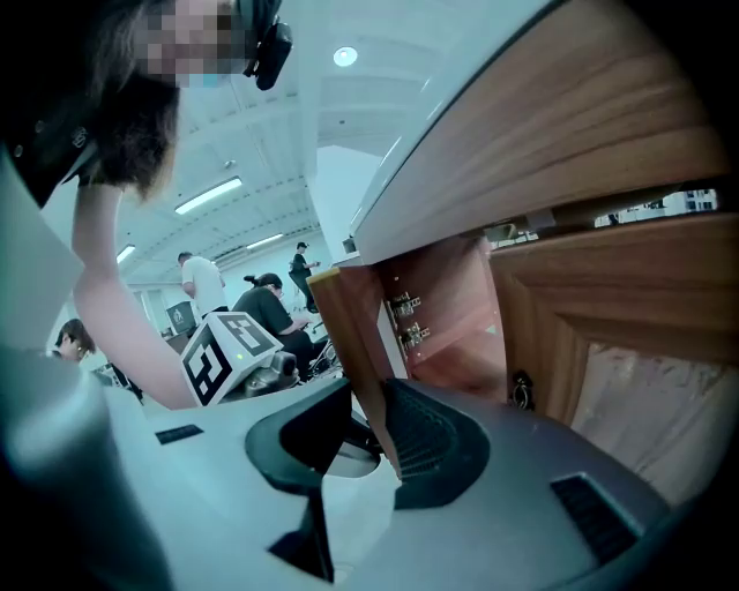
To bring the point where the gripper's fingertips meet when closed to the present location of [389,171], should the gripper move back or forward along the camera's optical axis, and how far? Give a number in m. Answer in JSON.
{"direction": "forward", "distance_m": 0.034}

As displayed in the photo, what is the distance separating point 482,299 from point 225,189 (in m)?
3.279

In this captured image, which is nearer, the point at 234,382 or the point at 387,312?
the point at 234,382

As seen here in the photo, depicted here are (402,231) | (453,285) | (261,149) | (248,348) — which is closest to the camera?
(248,348)

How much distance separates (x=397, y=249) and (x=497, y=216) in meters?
0.129

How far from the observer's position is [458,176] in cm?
8.2

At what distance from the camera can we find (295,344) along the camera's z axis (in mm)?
1018

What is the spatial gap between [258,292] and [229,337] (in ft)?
3.476

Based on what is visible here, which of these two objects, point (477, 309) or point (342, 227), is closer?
point (477, 309)

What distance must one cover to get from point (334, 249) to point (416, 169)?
307.6 cm

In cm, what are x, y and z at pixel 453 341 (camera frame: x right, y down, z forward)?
(21.4, 11.8, 40.8)

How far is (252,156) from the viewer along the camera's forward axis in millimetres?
1911

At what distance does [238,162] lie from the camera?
1.874m

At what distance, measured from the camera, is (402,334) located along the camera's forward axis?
0.381 meters

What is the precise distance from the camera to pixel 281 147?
1.999 m

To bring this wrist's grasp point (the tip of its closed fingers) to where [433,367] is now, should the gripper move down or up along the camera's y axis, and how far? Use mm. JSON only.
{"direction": "down", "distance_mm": 98}

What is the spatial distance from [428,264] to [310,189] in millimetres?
3341

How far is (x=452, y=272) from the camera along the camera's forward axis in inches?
15.78

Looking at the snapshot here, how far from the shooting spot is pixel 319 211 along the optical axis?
2.937 meters

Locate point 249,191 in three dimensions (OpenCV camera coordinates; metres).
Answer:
(-2.294, -2.005, 2.714)

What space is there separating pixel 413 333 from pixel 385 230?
0.845 ft

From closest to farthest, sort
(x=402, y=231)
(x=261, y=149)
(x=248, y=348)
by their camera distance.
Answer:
(x=248, y=348) → (x=402, y=231) → (x=261, y=149)

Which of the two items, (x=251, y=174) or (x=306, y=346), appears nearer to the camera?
(x=306, y=346)

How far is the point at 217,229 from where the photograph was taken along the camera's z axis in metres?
3.352

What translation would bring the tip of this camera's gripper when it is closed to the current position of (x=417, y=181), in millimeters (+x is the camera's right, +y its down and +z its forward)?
(44, -138, 10)

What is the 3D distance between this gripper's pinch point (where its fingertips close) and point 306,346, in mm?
1118

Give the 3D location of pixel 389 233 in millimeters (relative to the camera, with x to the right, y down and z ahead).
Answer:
(25, -72, 200)
